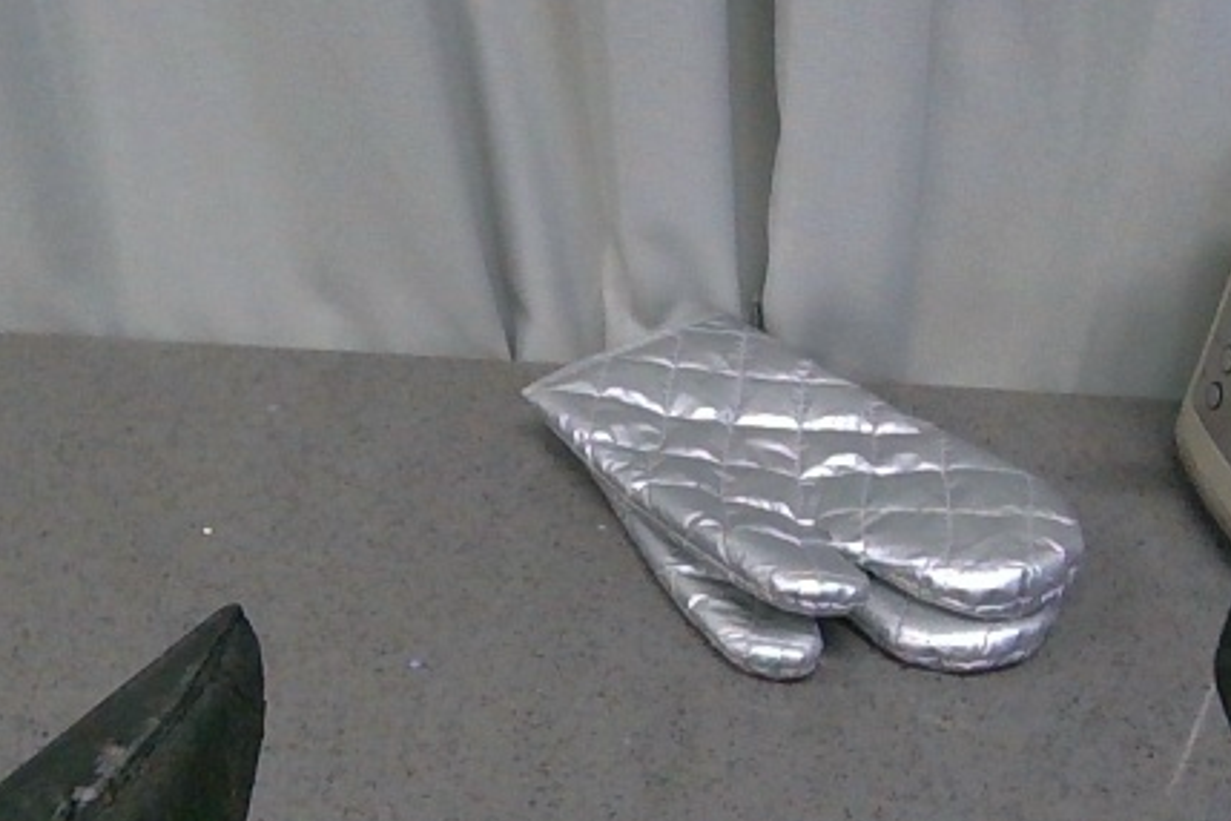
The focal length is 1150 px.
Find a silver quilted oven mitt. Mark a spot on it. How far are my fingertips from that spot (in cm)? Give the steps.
Where the fingertips would meet: pixel (735, 630), depth: about 10.2 cm
Silver quilted oven mitt: pixel (796, 492), depth: about 54.9 cm
Ahead = object depth - fingertip depth = 54.9 - 10.2 = 44.7 cm
Right of the fingertips: about 7.4 cm
Down from the fingertips: about 1.5 cm
Total distance = sqrt(ahead^2 + right^2 + down^2) = sqrt(44.7^2 + 7.4^2 + 1.5^2) = 45.3 cm
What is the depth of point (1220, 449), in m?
0.561
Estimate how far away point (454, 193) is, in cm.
64.3
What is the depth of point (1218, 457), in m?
0.564
